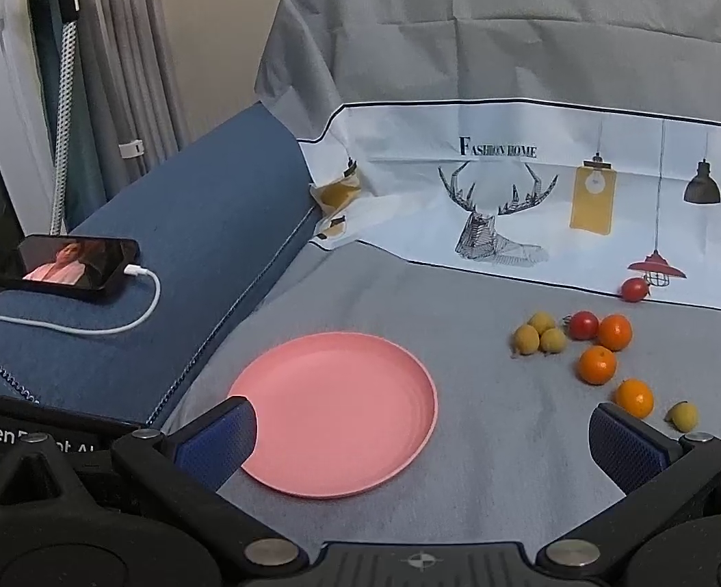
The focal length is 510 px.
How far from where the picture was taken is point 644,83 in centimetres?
59.6

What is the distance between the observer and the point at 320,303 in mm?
602

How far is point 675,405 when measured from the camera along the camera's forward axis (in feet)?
1.369

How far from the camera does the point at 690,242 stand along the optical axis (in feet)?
1.982

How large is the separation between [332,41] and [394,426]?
574 mm

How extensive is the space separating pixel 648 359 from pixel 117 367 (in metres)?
0.518

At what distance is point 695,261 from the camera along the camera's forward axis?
0.585 metres

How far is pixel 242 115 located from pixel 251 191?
226mm

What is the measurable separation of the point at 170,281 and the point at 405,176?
43.3 centimetres

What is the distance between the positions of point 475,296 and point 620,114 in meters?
0.344

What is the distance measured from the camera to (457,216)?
0.730 metres

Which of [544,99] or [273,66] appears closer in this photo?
[544,99]

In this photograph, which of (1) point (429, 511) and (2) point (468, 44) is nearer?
(1) point (429, 511)

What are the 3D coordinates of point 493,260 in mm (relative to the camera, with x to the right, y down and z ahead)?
(173, -43, 655)

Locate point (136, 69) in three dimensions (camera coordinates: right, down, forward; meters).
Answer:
(-0.487, -0.464, 0.940)

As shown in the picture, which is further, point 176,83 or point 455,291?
point 176,83

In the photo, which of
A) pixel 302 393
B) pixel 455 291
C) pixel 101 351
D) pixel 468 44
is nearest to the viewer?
pixel 101 351

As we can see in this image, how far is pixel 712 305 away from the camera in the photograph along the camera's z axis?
520mm

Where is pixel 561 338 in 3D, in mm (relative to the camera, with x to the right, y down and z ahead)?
(211, 49, 513)

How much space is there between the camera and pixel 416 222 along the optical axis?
736mm

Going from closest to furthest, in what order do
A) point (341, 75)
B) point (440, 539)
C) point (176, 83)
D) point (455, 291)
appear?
point (440, 539), point (455, 291), point (341, 75), point (176, 83)

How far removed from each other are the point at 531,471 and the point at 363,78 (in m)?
0.589

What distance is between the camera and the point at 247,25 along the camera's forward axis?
947mm
